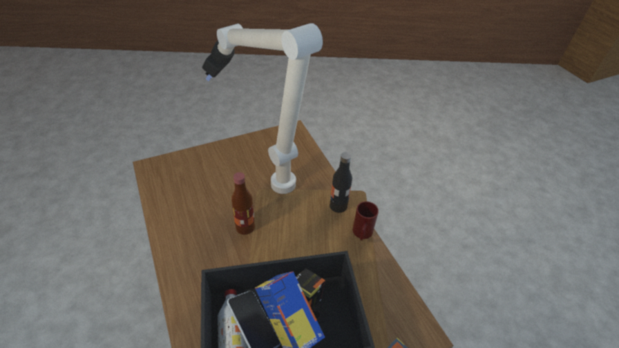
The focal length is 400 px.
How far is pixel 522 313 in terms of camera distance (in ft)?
5.969

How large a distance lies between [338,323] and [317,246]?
242 millimetres

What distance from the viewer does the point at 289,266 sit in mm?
1047

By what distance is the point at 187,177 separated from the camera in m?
1.380

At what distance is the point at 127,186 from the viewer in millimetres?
2247

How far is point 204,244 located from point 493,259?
4.948 feet

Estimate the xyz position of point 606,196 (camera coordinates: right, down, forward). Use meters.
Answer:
(1.753, 0.133, 2.348)

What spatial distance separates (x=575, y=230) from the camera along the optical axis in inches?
85.18

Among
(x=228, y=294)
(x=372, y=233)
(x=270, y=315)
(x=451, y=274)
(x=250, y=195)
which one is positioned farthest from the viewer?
(x=451, y=274)

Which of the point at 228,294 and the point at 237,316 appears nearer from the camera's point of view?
the point at 237,316

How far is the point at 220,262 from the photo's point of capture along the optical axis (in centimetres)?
115.5

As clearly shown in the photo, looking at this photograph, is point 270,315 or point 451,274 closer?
point 270,315

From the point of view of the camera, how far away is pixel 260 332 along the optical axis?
0.956 m

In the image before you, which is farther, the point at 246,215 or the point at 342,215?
the point at 342,215

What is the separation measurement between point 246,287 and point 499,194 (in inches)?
70.55

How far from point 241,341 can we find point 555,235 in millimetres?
1905

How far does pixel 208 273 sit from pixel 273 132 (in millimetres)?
709

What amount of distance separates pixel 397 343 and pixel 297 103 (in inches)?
26.42

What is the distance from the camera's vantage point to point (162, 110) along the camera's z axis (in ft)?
8.973

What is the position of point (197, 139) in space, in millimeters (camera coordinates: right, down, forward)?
(-718, -219, 2540)

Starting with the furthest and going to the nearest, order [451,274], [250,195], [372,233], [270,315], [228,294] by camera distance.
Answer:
[451,274] → [372,233] → [250,195] → [228,294] → [270,315]

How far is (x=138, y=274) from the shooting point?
1872mm

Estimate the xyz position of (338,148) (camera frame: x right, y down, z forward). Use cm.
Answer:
(18.3, -16.6, 254.2)
